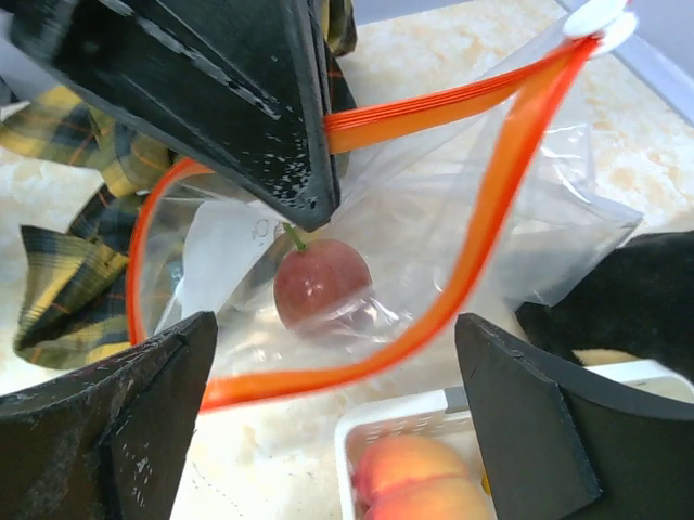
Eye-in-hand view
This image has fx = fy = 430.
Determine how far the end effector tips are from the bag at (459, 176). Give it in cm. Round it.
31 cm.

